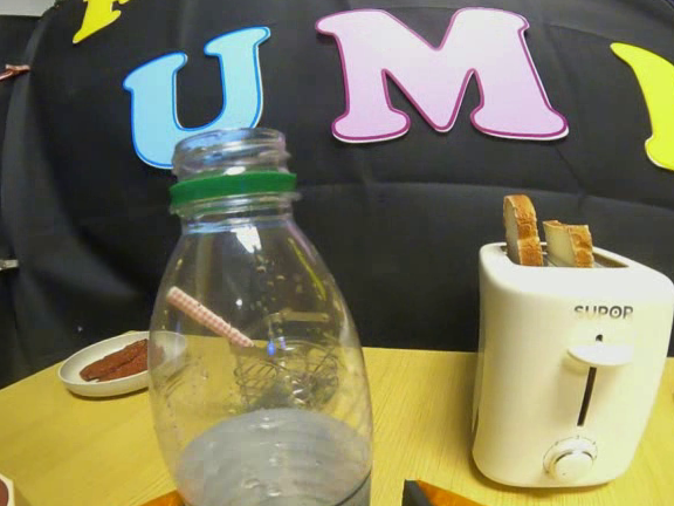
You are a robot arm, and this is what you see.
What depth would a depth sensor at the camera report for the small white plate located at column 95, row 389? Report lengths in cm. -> ~36.6 cm
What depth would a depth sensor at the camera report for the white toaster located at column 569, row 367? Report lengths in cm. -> ~16.1 cm
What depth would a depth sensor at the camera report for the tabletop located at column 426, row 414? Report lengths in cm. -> ~28.6 cm
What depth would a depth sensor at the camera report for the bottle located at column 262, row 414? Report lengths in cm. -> ~7.8 cm
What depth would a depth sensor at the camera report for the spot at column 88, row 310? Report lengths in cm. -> ~77.7 cm
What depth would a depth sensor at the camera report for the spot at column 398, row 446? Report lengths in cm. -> ~24.1 cm
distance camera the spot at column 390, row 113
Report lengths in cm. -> ~51.8 cm
